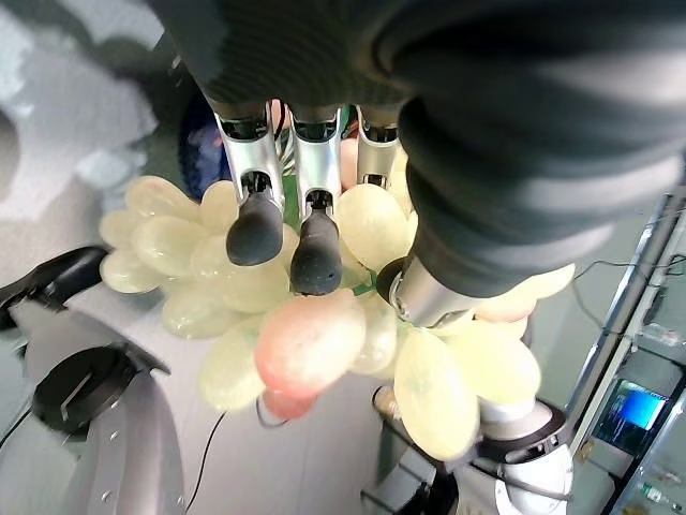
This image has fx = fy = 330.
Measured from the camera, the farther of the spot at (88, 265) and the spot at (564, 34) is the spot at (88, 265).
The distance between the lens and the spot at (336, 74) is 2.6 inches.
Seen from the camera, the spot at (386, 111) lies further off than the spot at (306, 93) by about 1.4 inches.
